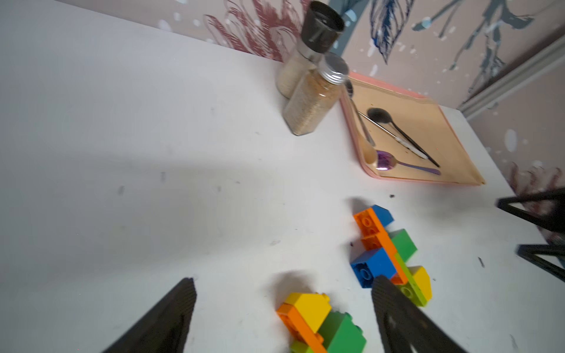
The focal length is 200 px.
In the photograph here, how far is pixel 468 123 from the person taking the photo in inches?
25.91

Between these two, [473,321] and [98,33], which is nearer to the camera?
[98,33]

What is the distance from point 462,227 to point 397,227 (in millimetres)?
188

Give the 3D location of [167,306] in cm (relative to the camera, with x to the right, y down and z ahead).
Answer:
(-4.3, 4.8, 7.5)

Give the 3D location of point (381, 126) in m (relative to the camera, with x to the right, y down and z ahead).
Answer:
(0.219, -0.093, 0.433)

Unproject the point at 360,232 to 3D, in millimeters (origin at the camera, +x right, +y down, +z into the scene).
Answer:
(118, 85, 299)

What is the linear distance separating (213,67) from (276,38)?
161 mm

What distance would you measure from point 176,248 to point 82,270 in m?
0.07

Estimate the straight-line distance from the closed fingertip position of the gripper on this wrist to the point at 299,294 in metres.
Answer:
0.13

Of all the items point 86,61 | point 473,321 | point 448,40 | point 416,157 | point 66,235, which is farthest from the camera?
point 448,40

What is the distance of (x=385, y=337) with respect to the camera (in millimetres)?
83

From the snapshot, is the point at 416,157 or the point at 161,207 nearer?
the point at 161,207

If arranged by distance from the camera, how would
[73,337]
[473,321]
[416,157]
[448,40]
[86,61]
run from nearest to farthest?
1. [73,337]
2. [86,61]
3. [473,321]
4. [416,157]
5. [448,40]

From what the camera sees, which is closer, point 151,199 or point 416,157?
point 151,199

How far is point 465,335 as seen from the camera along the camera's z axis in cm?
28.9

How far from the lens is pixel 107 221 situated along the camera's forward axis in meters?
0.19

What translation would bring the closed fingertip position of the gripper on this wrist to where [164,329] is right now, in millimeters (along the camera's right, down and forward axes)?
(-43, 3, -23)

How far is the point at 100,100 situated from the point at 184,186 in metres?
0.14

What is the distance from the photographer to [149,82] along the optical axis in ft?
0.91

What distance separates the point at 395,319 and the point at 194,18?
46.1cm

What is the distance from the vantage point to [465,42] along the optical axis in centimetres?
52.3

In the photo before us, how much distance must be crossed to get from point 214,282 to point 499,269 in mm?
532

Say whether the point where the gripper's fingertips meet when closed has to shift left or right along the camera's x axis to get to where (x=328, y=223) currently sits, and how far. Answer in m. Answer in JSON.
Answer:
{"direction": "right", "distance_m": 0.067}

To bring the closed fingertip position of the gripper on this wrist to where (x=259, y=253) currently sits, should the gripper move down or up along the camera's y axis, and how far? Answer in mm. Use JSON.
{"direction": "down", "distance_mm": 38}

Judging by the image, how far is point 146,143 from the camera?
9.38 inches

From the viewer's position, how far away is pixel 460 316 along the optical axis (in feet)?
0.99

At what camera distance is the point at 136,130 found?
241mm
